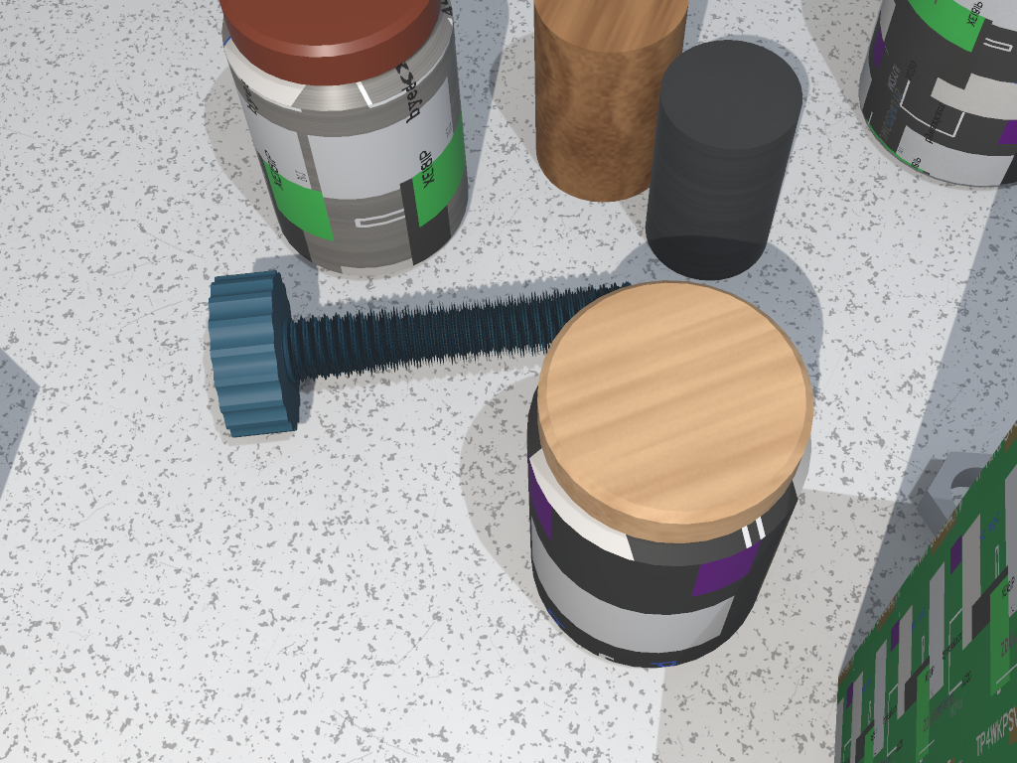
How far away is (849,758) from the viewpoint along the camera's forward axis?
1.081 feet

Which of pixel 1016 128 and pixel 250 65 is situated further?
pixel 1016 128

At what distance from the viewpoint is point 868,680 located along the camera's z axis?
12.55 inches

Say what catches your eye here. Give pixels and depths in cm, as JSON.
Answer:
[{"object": "cylinder", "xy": [602, 90], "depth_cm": 39.1}]

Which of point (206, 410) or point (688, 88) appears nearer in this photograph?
point (688, 88)

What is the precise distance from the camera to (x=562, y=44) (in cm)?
38.1

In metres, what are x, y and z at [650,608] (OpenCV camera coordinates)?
(0.034, 0.054, 0.315)

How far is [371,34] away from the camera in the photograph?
1.104 feet

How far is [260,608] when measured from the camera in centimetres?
37.6

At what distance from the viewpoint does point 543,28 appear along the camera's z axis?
385 mm

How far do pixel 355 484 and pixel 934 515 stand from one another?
0.554 feet

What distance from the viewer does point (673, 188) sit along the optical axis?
39.2 cm

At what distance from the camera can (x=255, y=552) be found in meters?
0.384

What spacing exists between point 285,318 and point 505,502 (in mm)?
86

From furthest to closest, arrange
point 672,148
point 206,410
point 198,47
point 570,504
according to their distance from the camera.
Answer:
point 198,47
point 206,410
point 672,148
point 570,504

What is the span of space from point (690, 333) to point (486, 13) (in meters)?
0.231

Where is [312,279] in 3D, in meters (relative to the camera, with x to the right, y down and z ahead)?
(-0.064, -0.033, 0.429)

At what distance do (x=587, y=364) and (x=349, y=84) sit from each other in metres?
0.112
